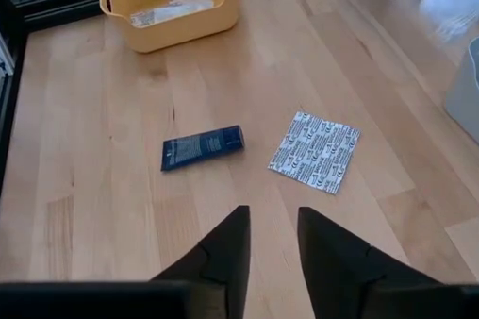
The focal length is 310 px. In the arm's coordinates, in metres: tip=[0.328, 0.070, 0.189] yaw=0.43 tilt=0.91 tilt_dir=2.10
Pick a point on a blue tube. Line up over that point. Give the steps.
Blue tube: at (188, 150)
Going straight down, the gripper lands at: (288, 302)
Offset right in the image ≈ -0.109 m
Offset up in the image ≈ 0.166 m
Image right, in the arm's axes = (cos(yaw), sin(yaw)) = (cos(0.43), sin(0.43)) = (0.909, 0.417)
Image up, in the arm's axes = (-sin(yaw), cos(yaw)) = (-0.417, 0.909)
Move = offset right * image right + offset up * image up = -0.109 * (0.909, 0.417) + 0.166 * (-0.417, 0.909) = (-0.168, 0.105) m
Target = tip + move = (0.328, 0.070) + (-0.168, 0.105) = (0.160, 0.175) m
Distance to move = sqrt((-0.168)^2 + 0.105^2) = 0.198 m
Lined up to begin with (within 0.02 m)? 0.198 >= 0.02, so no
